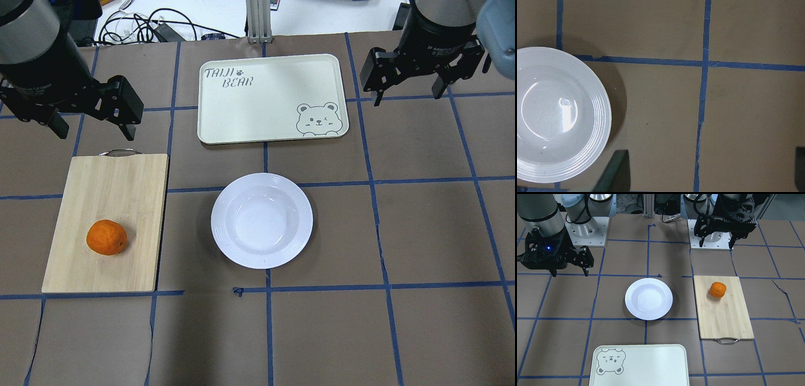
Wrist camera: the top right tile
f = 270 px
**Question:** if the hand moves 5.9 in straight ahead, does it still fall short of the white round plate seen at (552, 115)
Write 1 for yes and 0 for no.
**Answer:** 1

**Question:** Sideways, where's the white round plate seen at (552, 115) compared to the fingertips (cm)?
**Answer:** left 24.6

